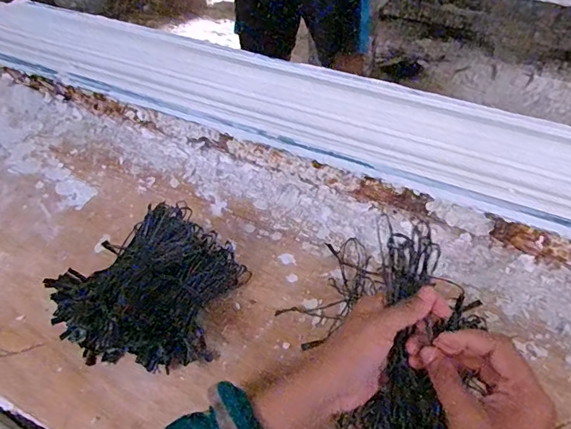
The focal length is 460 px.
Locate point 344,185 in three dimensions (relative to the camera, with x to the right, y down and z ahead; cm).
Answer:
(7.4, -3.6, 59.2)

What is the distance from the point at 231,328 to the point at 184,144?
0.306 meters

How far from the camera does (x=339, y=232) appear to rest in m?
0.561

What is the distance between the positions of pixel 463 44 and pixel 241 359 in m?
2.276

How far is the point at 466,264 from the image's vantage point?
0.522 metres

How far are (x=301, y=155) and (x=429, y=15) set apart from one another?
2.082m

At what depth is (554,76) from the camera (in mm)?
2169

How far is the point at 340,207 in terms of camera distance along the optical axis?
587mm

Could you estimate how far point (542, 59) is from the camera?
2.181 meters

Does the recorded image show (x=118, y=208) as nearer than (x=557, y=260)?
No

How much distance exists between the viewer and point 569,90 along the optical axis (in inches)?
84.64

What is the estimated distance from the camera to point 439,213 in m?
0.552

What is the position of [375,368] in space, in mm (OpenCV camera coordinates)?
(68, 117, 347)

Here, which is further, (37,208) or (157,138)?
(157,138)

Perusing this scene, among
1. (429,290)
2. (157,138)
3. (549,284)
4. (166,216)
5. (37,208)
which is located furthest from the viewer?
(157,138)

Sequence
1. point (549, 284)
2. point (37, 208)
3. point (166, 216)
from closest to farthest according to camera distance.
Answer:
point (166, 216), point (549, 284), point (37, 208)

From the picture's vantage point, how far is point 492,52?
2230 millimetres

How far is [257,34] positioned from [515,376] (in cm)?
122.6

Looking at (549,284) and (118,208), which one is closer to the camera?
(549,284)

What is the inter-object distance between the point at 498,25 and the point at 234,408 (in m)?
2.368

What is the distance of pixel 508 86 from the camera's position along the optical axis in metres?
2.231

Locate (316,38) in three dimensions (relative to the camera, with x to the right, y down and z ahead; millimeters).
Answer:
(86, -505, 1338)

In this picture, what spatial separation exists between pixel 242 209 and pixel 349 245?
0.144 m
